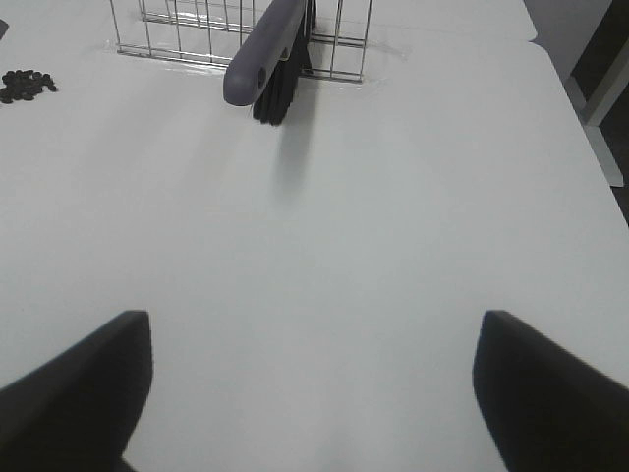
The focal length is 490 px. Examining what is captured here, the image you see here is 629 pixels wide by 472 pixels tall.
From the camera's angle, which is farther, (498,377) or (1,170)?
(1,170)

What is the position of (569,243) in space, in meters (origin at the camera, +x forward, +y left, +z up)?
(0.455, -0.234, -0.023)

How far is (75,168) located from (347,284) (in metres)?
0.279

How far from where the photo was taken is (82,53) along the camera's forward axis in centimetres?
58.7

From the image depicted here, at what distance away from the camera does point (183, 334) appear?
0.365 meters

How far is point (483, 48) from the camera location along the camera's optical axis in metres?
0.671

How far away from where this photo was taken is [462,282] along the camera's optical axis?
416 millimetres

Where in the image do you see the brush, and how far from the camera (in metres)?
[270, 59], 0.393 metres

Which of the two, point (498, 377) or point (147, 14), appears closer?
point (498, 377)

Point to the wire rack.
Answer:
(178, 29)

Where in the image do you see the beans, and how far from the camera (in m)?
(25, 86), 0.538 m

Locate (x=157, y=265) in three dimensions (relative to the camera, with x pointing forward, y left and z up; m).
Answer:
(0.403, 0.128, -0.039)

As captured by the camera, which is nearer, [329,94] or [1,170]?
[1,170]

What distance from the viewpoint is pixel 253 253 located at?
1.373 feet

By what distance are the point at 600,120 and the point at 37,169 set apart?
5.597ft

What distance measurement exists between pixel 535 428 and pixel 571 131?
1.817ft

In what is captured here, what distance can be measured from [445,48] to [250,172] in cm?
35.3

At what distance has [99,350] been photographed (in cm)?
9.4

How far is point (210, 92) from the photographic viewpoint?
560mm

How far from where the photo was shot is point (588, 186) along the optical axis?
1.669ft
